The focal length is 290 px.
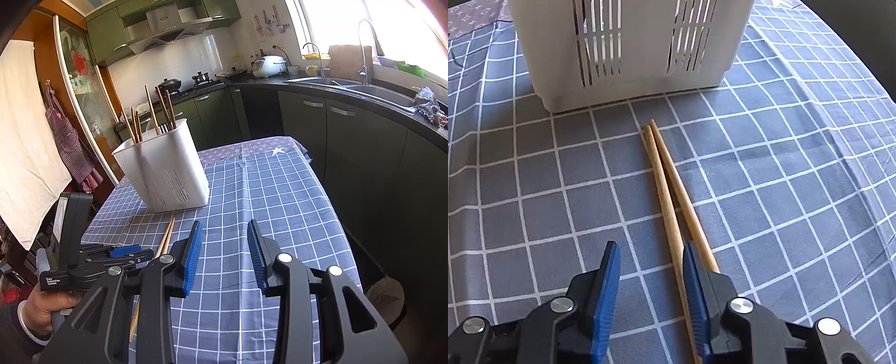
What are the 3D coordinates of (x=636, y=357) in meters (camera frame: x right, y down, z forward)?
(-0.015, 0.081, 0.116)

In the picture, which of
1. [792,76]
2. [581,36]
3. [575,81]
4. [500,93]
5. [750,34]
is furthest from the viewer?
[750,34]

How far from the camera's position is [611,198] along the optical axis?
0.153 m

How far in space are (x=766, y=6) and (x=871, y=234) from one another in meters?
0.283

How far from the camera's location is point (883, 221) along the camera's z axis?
17.0 cm

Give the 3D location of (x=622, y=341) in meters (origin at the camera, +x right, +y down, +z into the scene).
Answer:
(-0.022, 0.074, 0.119)

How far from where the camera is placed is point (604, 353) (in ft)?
0.233

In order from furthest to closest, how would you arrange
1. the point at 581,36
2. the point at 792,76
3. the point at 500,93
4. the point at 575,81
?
the point at 792,76 → the point at 500,93 → the point at 575,81 → the point at 581,36

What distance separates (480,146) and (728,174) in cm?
15.7

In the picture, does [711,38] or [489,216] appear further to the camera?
[711,38]

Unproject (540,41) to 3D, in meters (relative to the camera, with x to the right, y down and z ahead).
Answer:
(-0.065, -0.071, 0.123)

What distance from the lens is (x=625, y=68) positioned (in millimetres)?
160

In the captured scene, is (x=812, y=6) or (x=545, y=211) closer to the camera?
(x=545, y=211)

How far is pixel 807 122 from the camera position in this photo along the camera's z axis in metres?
0.201

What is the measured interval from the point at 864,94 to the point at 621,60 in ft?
0.797

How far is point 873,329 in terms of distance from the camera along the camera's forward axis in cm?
13.2

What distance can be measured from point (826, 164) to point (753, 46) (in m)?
0.129

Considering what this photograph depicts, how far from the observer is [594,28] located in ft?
0.421

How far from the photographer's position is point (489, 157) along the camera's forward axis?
154mm

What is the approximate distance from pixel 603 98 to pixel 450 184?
114mm

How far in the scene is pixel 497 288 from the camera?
0.120 m

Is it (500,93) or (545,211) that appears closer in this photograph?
(545,211)

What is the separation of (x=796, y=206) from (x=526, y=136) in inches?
6.77
